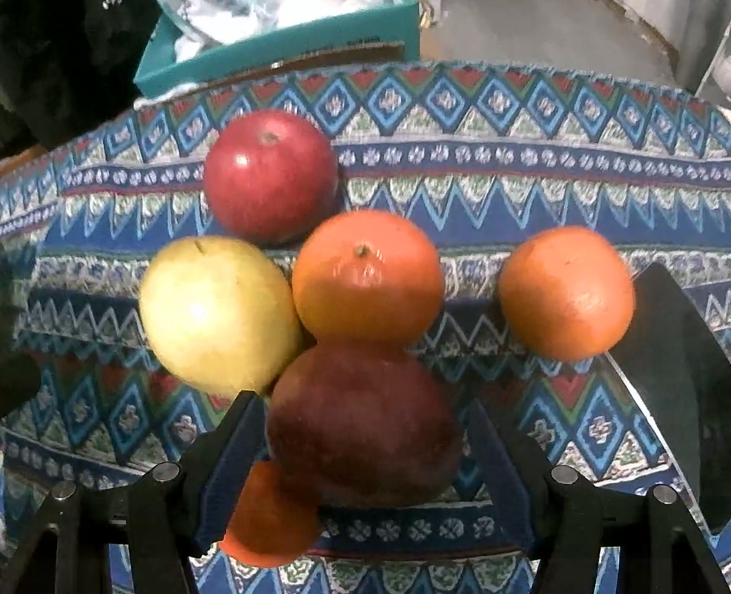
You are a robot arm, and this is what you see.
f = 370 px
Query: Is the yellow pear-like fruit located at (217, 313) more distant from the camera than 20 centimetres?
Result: no
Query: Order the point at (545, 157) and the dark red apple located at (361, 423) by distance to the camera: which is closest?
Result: the dark red apple located at (361, 423)
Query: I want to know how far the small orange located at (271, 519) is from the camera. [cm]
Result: 11.8 centimetres
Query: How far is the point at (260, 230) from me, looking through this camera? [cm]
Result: 17.7 centimetres
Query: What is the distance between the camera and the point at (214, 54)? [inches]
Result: 13.0 inches
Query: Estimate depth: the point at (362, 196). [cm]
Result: 21.5 centimetres
